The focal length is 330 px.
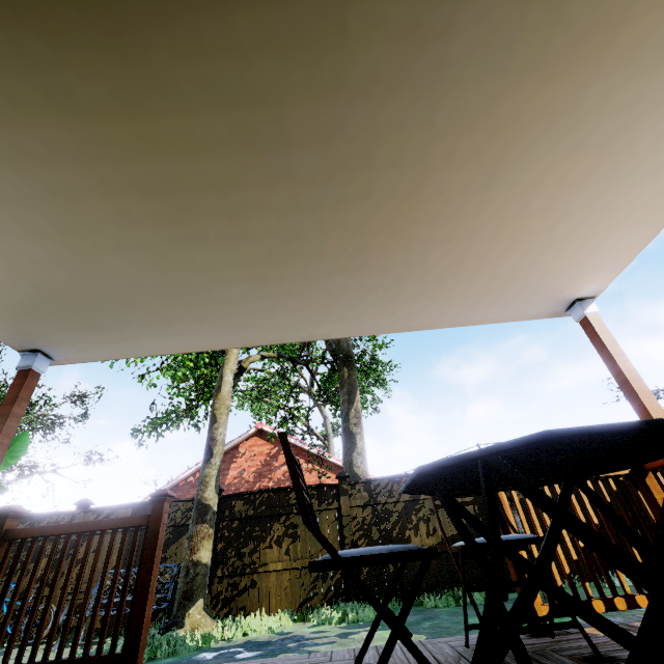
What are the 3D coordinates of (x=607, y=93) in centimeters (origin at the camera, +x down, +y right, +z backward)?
(-133, 154, -186)

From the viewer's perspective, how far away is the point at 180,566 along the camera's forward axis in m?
7.04

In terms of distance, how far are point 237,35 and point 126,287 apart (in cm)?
203

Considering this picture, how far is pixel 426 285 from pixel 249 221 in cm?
167

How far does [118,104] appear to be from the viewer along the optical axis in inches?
66.5

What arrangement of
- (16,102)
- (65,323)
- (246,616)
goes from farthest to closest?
(246,616)
(65,323)
(16,102)

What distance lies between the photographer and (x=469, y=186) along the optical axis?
226 cm

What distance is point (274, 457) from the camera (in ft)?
54.0

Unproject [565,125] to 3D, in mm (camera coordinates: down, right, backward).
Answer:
(-1233, 1394, -1979)

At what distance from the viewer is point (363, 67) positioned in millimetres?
1656

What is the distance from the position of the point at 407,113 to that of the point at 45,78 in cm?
180

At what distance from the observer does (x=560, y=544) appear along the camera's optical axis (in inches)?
277

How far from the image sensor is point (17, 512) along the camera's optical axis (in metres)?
2.51

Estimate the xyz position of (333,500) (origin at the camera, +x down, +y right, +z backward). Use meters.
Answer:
(3.89, 0.04, -7.65)

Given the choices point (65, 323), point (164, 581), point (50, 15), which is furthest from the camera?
point (164, 581)

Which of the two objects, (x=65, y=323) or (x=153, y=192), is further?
(x=65, y=323)

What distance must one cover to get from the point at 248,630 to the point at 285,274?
18.8 ft

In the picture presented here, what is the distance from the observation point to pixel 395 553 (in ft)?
3.76

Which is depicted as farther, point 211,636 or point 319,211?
point 211,636

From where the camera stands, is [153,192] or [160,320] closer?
[153,192]

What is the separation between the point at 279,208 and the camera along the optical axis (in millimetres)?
2262

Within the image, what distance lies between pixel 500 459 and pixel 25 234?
3090 mm

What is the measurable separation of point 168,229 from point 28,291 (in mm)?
1402
